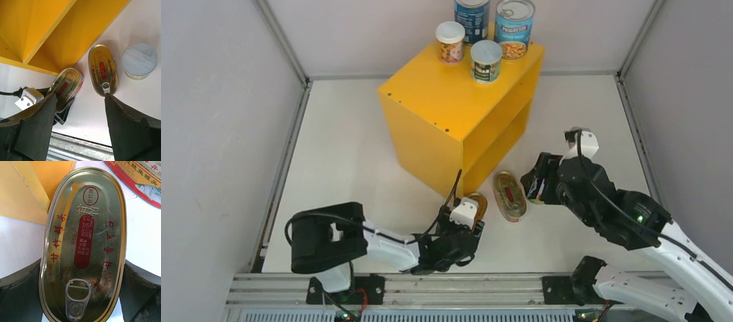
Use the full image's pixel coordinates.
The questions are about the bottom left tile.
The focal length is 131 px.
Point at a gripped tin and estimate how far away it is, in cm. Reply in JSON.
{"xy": [83, 244], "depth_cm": 11.7}
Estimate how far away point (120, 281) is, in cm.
10.6
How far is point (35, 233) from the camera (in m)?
0.16
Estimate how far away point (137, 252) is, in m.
0.16
